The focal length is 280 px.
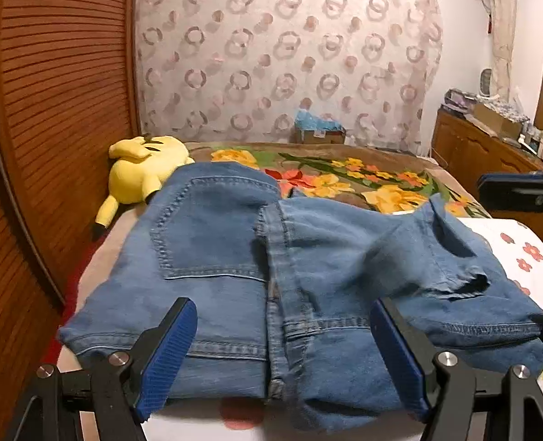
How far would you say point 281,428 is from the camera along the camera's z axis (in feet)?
0.53

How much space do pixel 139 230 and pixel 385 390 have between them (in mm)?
260

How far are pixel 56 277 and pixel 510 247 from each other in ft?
3.08

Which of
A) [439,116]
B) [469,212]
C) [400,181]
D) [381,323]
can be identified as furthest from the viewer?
[439,116]

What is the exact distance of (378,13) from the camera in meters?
1.44

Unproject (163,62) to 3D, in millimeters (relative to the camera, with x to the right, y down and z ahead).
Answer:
(-742, -1084, 1612)

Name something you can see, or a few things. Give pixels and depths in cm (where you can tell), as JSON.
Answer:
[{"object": "cluttered wooden dresser", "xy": [481, 144], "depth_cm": 140.9}, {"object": "floral blanket", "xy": [359, 180], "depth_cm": 110.0}, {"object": "white flowered sheet", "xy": [540, 271]}, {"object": "yellow plush toy", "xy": [144, 166], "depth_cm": 77.7}, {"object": "louvred wooden wardrobe", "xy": [39, 107]}]

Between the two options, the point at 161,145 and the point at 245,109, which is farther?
the point at 245,109

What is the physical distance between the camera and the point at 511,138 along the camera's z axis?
1.24 metres

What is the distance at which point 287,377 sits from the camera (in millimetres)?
155

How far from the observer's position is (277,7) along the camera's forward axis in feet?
4.74

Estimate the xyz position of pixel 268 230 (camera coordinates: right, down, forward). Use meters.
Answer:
(-0.003, 0.009, 0.239)

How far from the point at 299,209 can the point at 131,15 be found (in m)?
1.06

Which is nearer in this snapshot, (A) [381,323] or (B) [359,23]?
(A) [381,323]

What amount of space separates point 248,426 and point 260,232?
0.544 feet

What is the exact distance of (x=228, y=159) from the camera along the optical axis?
3.779 ft

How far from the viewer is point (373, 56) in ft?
5.35

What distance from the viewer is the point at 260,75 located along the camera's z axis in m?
1.72
